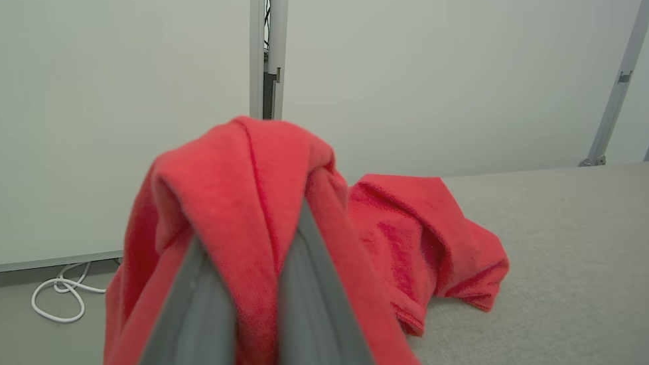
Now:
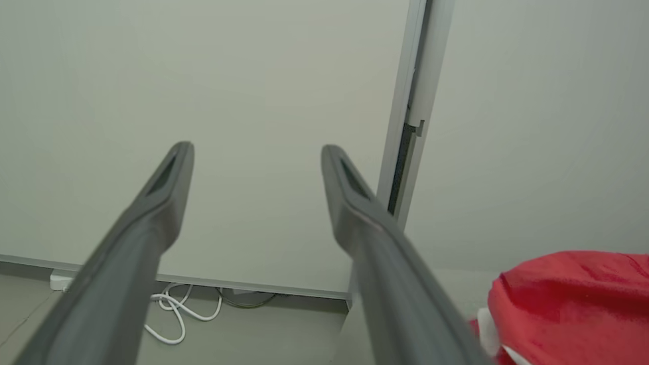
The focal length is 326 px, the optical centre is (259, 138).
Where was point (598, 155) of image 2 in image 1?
[424, 82]
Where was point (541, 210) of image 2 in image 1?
[386, 134]
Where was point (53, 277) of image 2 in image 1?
out of view
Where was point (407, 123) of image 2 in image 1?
[267, 71]
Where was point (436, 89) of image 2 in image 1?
[286, 37]
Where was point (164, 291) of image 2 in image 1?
[59, 275]
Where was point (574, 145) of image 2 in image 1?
[404, 75]
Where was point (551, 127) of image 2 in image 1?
[385, 63]
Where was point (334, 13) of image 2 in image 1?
out of view
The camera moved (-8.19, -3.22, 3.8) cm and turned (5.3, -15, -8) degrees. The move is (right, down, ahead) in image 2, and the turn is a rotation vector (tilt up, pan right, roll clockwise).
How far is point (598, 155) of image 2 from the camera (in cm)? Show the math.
In image 1: (424, 82)
Lens distortion: too large to triangulate
Estimated depth ≈ 61.4 cm
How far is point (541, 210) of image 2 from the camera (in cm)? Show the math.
In image 1: (386, 134)
Lens distortion: too large to triangulate
Estimated depth ≈ 65.8 cm
